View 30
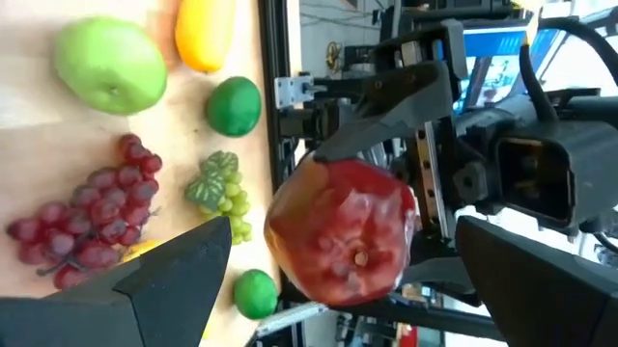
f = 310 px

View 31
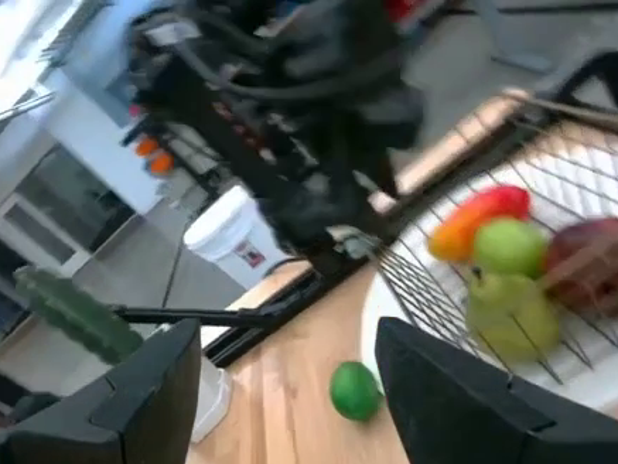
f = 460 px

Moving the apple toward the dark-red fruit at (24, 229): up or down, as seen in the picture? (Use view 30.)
down

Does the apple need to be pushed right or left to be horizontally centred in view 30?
right

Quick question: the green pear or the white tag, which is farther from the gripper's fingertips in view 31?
white tag

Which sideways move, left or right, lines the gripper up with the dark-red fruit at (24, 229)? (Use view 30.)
left

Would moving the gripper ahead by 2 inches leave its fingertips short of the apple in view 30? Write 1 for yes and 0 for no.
1

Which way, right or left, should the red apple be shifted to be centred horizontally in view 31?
left

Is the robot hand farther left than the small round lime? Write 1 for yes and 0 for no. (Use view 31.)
1

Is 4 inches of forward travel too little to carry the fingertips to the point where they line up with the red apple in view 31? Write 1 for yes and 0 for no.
1

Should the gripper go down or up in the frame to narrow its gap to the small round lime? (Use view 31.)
down

